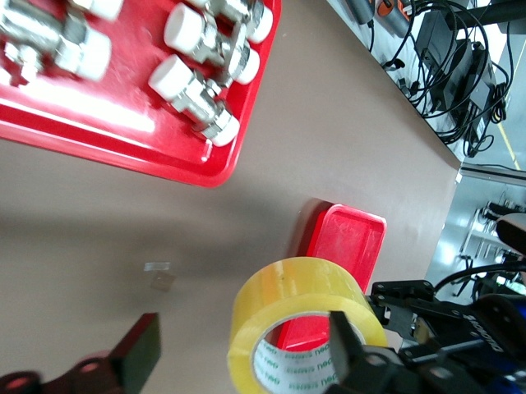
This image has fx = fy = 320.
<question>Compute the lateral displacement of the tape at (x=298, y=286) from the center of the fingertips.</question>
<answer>Best guess: 3.4 cm right.</answer>
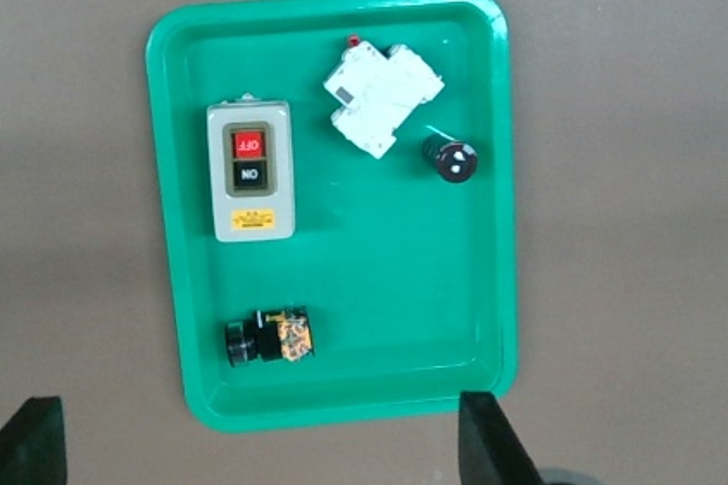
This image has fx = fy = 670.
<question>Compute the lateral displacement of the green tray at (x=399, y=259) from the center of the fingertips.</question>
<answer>Best guess: 8.3 cm right.</answer>
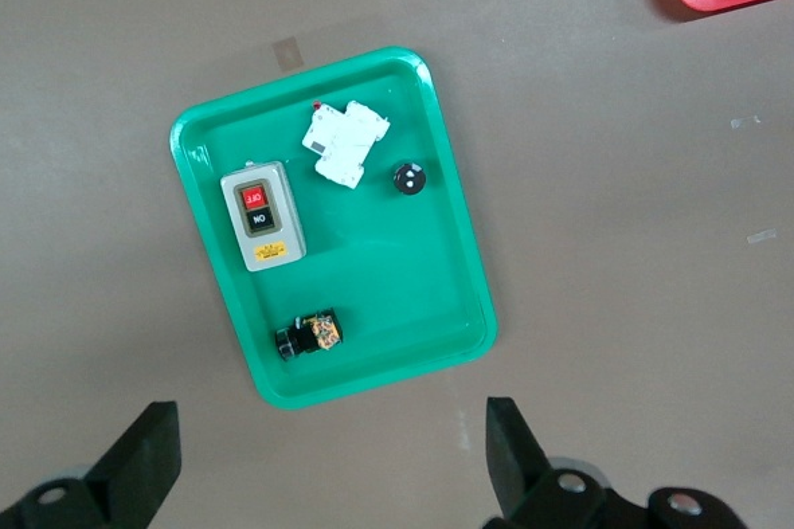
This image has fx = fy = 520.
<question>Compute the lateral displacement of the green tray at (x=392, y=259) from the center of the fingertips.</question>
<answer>Best guess: 3.6 cm right.</answer>
